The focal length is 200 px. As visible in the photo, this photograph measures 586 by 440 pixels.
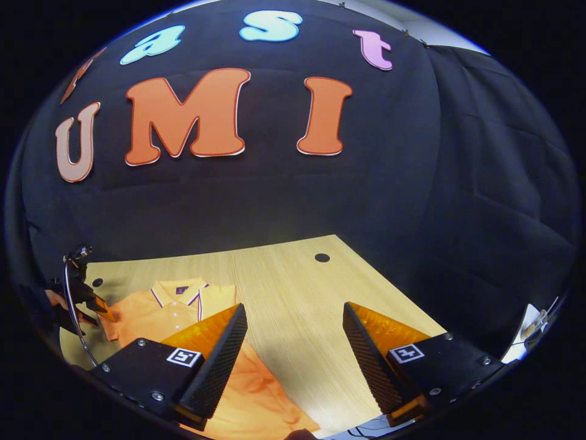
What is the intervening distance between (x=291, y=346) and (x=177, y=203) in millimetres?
532

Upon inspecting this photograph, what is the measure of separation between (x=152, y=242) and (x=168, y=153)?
0.350 meters

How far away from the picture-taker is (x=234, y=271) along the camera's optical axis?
569mm

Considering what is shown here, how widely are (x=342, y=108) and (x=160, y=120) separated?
1.746ft

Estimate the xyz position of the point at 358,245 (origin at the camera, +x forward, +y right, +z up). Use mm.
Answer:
(856, 301, -130)

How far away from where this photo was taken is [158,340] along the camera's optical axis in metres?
0.273

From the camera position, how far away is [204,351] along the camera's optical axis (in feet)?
0.238

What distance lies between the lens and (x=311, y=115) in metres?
0.497

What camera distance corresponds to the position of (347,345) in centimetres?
32.4

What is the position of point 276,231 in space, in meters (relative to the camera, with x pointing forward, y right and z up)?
(0.697, -0.060, -0.048)

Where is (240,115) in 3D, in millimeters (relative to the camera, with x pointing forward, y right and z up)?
(443, -137, 317)

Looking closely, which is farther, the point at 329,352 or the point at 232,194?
the point at 232,194

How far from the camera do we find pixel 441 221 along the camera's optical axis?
2.035 feet

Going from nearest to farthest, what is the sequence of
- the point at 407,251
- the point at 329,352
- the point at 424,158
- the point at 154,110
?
the point at 329,352 < the point at 154,110 < the point at 424,158 < the point at 407,251

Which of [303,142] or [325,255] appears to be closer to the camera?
[303,142]

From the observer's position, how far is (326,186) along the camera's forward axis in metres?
0.656

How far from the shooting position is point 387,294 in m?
0.472

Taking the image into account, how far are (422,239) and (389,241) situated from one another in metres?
0.152

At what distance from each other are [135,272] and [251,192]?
51.4 centimetres

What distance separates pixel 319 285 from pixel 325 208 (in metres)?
0.320

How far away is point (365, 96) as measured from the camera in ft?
1.637

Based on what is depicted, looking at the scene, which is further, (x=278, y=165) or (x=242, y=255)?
(x=242, y=255)

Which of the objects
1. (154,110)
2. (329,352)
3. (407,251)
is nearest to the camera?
(329,352)
